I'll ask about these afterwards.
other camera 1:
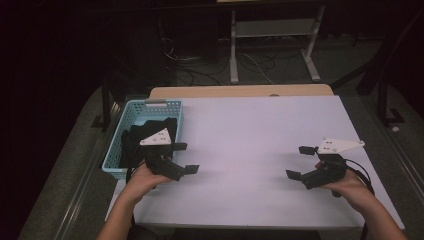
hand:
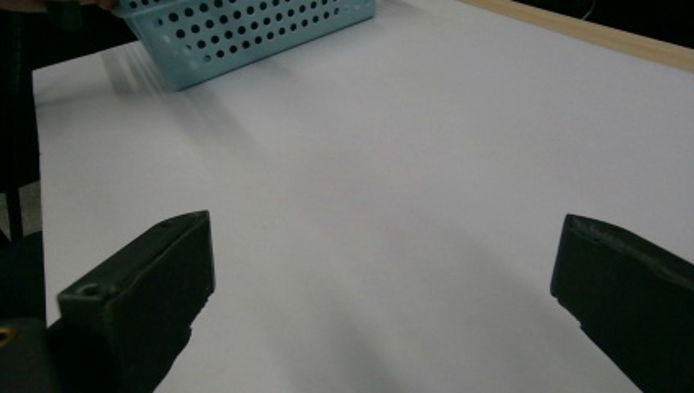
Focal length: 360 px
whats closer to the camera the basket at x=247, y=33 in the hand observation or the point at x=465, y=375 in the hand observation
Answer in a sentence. It looks like the point at x=465, y=375 in the hand observation is nearer.
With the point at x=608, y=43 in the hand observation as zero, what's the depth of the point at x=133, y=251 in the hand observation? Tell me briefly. Around -0.32m, I think.
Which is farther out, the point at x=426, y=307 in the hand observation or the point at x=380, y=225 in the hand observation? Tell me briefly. Looks like the point at x=380, y=225 in the hand observation.
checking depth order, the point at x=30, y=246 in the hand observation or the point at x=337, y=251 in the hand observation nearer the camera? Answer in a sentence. The point at x=337, y=251 in the hand observation is in front.
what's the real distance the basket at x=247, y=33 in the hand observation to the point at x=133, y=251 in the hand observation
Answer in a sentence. It's about 0.37m.
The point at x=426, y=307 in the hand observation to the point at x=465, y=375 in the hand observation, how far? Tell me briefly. Approximately 0.04m.
